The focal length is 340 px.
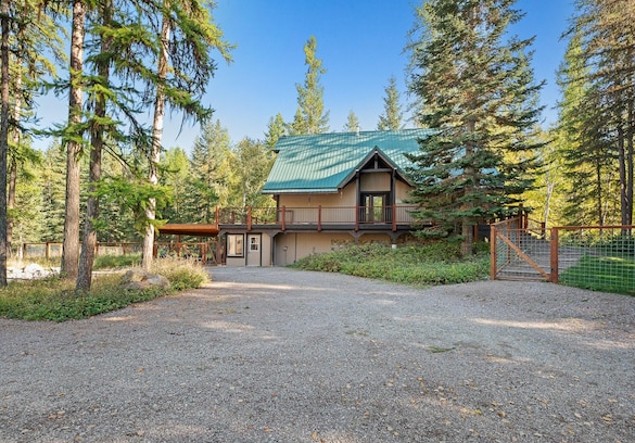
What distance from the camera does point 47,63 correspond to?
12738mm

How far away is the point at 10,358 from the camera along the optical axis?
164 inches

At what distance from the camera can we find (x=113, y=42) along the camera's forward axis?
699cm

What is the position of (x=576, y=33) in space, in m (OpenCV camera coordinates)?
(7.63, -5.55, 10.12)

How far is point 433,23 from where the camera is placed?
15.6 m

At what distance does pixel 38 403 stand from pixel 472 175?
44.0ft

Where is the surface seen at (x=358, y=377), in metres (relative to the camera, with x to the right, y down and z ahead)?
(0.44, 1.65, 3.65)

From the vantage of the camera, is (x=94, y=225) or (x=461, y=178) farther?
(x=461, y=178)

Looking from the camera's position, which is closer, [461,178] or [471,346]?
[471,346]

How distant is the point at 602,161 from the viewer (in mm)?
20198

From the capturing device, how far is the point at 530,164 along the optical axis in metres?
12.8

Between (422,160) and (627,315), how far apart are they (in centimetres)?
892

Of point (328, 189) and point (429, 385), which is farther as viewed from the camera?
point (328, 189)

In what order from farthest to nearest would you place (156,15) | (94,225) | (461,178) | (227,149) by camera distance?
(227,149) > (461,178) > (156,15) > (94,225)

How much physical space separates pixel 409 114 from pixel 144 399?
3152 centimetres

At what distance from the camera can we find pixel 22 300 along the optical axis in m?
6.74

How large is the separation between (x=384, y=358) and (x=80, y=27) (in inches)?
437

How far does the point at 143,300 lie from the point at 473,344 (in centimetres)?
656

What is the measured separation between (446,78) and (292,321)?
11929mm

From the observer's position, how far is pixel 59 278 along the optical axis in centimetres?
922

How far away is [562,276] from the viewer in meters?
8.79

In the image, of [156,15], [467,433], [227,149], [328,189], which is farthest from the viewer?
[227,149]

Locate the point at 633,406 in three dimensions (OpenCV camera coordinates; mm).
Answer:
(2835, 1660, 3127)
